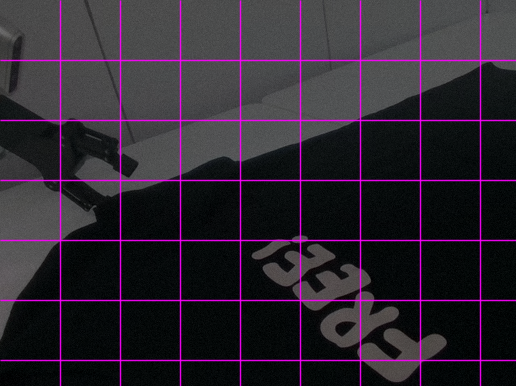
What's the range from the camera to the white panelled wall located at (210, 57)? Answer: 0.825 m
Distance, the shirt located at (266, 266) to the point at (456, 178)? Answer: 0.204 m
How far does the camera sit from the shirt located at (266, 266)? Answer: 0.389 m
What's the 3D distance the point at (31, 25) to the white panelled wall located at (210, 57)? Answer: 0.272 m
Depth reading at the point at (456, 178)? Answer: 0.459 m
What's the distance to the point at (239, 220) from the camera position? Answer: 0.462 m
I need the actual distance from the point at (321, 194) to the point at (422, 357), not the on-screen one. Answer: 0.223 m
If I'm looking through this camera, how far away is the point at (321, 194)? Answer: 0.481 m
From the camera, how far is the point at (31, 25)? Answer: 0.696 m
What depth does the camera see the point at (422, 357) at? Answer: 0.281 m
